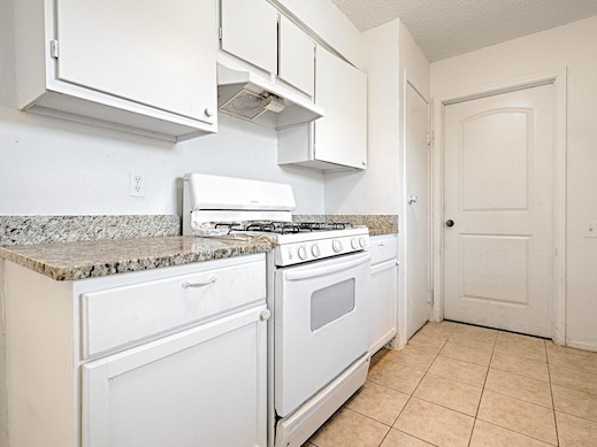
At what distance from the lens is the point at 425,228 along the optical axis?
9.24 ft

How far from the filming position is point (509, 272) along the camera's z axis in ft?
8.72

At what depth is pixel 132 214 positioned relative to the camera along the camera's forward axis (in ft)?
4.68

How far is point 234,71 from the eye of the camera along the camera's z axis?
143cm

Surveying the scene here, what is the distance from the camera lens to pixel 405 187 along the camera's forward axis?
2.36 metres

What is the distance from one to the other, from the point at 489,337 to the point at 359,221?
4.59ft

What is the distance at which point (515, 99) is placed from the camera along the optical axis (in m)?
2.60

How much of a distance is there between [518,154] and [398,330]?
5.64 ft

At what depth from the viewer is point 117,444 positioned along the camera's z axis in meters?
0.79

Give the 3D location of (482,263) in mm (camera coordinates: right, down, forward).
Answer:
(1589, 346, 2765)

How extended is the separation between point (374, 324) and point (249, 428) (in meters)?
1.10

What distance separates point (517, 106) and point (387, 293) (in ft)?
6.19

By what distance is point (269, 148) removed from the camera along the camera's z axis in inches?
83.7

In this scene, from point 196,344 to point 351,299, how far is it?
86 centimetres

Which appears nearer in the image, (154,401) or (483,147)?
(154,401)

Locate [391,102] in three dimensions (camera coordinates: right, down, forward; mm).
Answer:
(684, -885, 2351)

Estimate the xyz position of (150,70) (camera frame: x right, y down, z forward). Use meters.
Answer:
(-0.53, -0.55, 1.16)

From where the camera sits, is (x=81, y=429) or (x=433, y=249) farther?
(x=433, y=249)

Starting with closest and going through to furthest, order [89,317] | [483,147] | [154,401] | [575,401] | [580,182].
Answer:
[89,317]
[154,401]
[575,401]
[580,182]
[483,147]

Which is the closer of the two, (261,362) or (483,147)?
(261,362)

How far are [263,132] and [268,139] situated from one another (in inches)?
2.1

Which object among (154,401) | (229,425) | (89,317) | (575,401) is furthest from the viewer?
(575,401)

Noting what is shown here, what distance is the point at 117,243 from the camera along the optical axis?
1.21m
